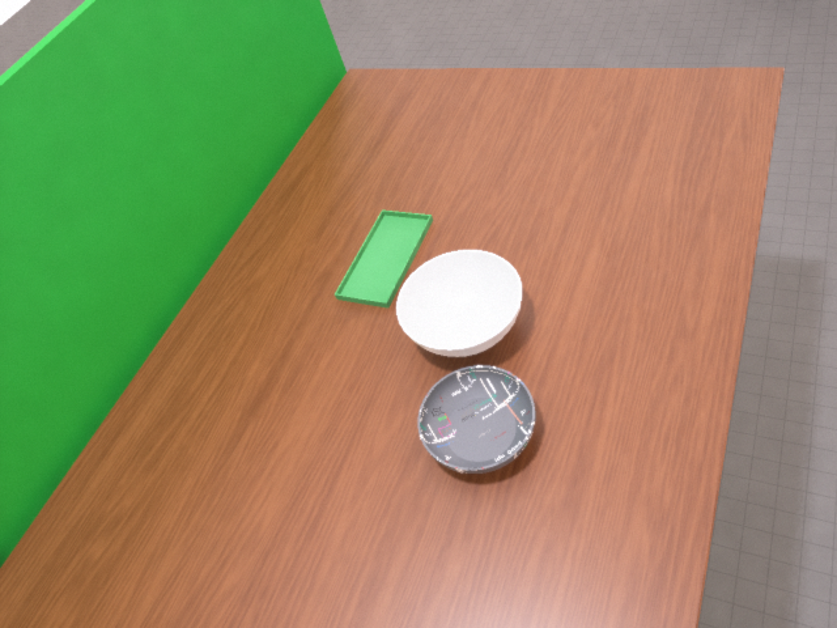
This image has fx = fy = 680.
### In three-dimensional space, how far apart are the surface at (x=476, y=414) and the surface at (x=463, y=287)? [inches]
8.1 in

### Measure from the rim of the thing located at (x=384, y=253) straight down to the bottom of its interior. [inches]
0.4 in

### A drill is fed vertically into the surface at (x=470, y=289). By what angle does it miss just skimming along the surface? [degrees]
49°

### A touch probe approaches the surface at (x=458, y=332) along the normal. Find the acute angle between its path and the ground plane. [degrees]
90°

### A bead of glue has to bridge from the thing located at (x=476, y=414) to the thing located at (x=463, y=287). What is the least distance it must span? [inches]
0.7 in

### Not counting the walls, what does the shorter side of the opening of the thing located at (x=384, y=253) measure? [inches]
3.4 in

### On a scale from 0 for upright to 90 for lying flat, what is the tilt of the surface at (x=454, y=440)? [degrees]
89°

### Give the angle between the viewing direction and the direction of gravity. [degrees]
41°

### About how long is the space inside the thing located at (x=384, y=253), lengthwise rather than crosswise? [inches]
7.1 in

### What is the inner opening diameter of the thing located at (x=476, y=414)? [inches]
5.4 in

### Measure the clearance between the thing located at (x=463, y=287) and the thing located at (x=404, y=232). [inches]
2.3 in

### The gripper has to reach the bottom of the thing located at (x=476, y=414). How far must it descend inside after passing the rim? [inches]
1.3 in

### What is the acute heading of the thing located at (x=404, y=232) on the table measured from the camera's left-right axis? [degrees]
68°

